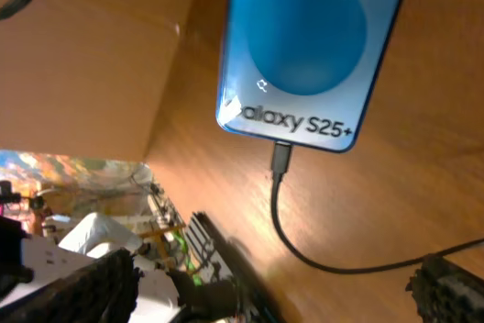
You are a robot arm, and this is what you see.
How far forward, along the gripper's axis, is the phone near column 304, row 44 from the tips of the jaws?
7.4cm

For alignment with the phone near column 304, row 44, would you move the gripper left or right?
Right

